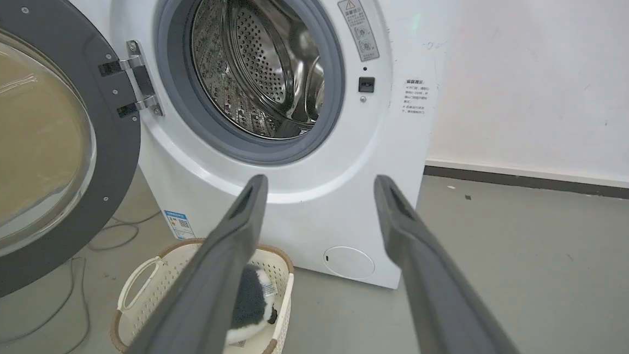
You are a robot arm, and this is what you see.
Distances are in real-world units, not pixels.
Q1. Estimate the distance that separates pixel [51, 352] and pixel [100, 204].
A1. It comes to 0.397 metres.

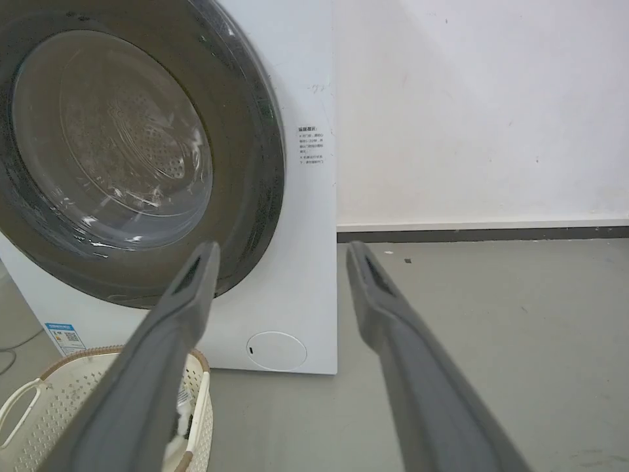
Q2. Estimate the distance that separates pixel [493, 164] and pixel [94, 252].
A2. It comes to 0.987 metres.

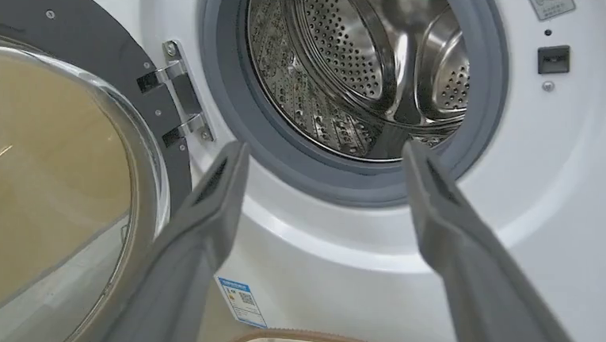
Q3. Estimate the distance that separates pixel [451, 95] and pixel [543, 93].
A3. It comes to 0.397 metres.

